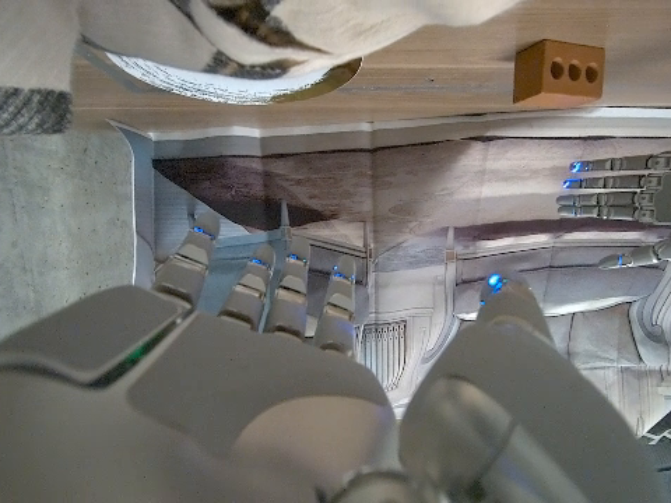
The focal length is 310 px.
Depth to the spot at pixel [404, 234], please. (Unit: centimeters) 65 centimeters.
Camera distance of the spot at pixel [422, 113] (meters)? 0.63 meters.
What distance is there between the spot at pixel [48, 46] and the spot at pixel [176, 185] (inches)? 23 inches.
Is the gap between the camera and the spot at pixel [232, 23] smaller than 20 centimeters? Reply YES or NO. YES.
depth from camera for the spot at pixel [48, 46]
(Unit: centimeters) 14 centimeters.
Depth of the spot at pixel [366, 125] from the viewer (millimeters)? 679 millimeters.
